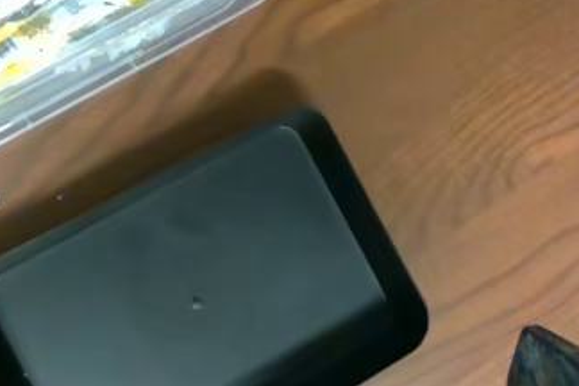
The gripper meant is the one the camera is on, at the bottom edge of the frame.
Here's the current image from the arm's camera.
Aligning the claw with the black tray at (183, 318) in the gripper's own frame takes 2.5 centimetres to the left and 19.7 centimetres down.
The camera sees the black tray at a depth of 40.6 centimetres.
